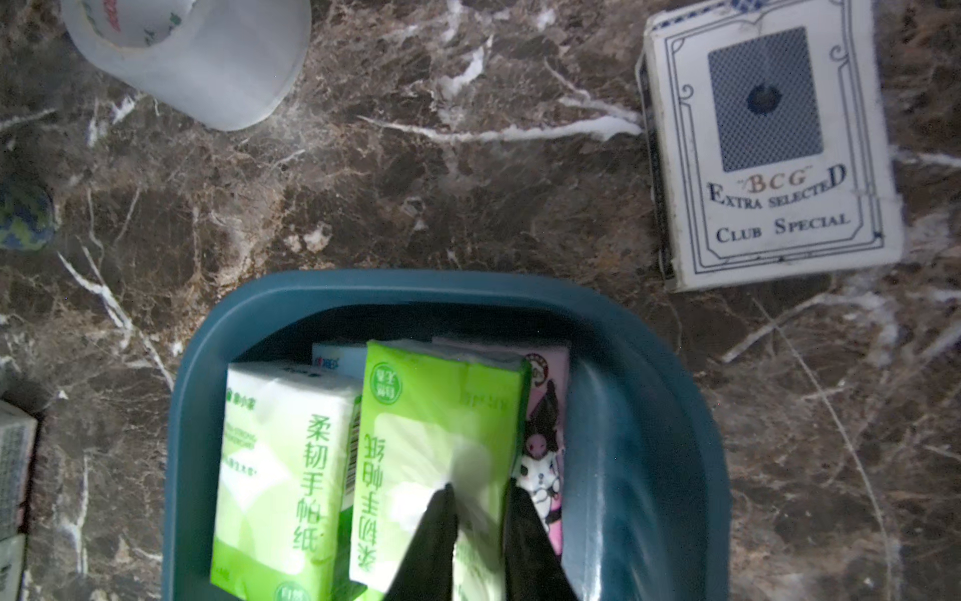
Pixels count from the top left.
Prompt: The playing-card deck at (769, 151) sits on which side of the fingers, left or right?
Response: right

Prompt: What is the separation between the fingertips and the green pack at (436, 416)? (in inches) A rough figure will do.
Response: 1 inch

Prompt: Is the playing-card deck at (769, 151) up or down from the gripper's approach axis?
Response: up

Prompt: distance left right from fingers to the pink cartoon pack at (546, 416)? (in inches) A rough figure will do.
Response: right by 1 inch

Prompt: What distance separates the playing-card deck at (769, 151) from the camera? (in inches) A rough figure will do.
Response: 4 inches

